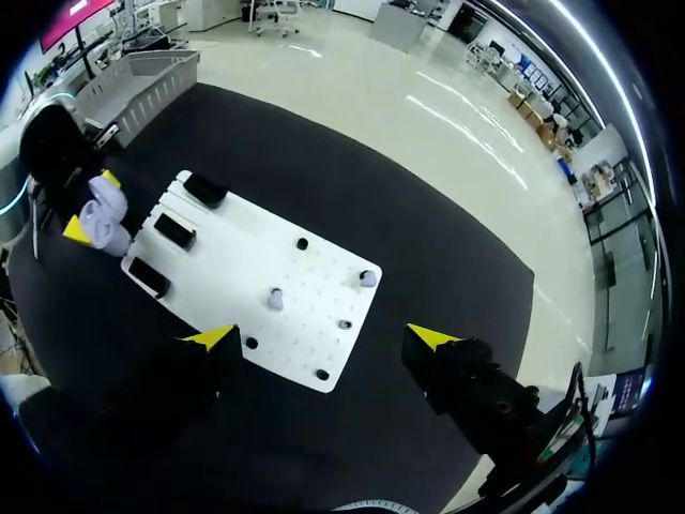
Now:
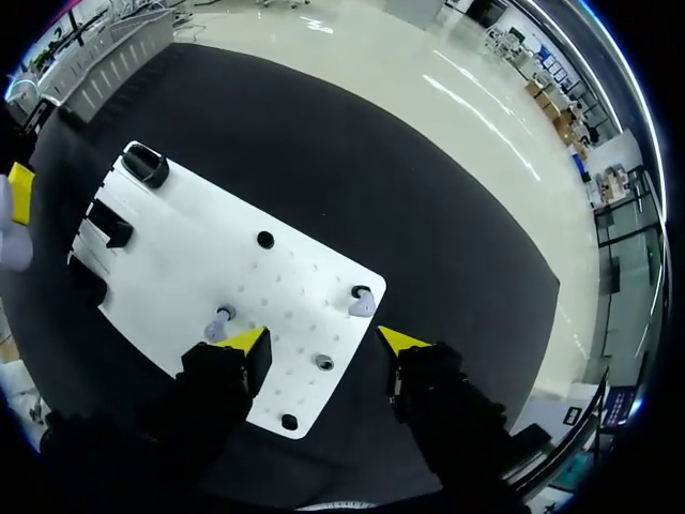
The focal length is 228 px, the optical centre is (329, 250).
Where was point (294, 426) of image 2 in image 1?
[326, 378]
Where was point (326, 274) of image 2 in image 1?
[342, 265]
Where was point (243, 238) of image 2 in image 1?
[286, 243]
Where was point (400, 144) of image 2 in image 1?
[386, 174]
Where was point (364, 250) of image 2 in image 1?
[365, 249]
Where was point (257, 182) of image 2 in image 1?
[290, 206]
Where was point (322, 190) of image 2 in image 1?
[335, 210]
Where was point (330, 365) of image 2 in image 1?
[349, 326]
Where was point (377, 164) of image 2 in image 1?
[370, 191]
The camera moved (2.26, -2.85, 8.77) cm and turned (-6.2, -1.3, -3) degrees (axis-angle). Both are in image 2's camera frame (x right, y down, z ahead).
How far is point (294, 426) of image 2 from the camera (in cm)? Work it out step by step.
Same point in image 1: (326, 378)
Lens distortion: too large to triangulate
Depth by eye ≈ 13.5 cm
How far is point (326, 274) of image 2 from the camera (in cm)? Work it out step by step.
Same point in image 1: (342, 265)
Lens distortion: small
With the camera's turn undone = (342, 265) rotated by (6.2, 1.3, 3) degrees = (347, 241)
Disparity in y = 241 - 274 = -33 px
Pixels from centre = 241 - 250 = -9 px
Depth = (focal length × move down - pixels from centre × move ahead) / disparity = (228 × (-2.85) - (-9) × 8.77) / (-33) = (-649.8 - (-78.93)) / (-33) = -570.87 / (-33) = 17.3 cm
